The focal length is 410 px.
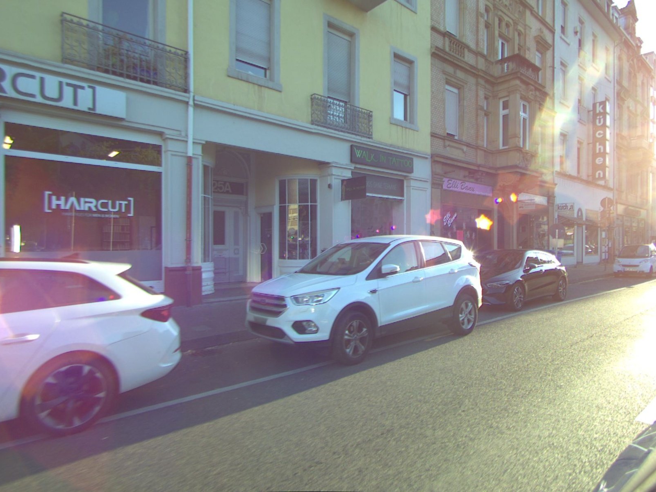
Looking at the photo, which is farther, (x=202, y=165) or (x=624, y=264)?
(x=624, y=264)

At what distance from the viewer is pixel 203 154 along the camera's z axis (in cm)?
972

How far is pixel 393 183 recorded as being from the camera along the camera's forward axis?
45.6 ft

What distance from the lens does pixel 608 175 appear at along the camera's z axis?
2541 centimetres

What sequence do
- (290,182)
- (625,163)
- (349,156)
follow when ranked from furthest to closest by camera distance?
(625,163)
(290,182)
(349,156)

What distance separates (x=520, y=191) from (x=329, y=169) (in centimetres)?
1178

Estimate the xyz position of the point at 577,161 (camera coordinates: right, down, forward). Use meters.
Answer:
(14.81, -4.87, 24.68)

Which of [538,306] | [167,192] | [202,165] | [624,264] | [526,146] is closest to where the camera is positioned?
[167,192]

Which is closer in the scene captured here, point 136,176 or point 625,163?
point 136,176

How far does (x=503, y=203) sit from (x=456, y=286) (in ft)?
45.5

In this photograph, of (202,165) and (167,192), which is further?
(202,165)

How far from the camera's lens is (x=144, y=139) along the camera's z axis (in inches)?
333

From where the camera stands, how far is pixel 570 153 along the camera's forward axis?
78.8ft

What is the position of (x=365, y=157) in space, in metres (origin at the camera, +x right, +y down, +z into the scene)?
(1.12, -2.60, 12.40)

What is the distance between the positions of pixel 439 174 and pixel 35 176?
1286 centimetres

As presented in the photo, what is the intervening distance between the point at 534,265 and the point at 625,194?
28271 mm

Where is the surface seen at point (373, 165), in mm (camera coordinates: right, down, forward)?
(1433, -2461, 12842)

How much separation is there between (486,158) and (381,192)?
673 cm

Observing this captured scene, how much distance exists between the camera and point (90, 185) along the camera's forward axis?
12101 mm

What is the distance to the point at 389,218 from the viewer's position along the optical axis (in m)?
15.8

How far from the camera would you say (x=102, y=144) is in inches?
380

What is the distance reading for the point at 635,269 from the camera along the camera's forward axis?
19817 mm

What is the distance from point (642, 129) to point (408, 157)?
107 feet
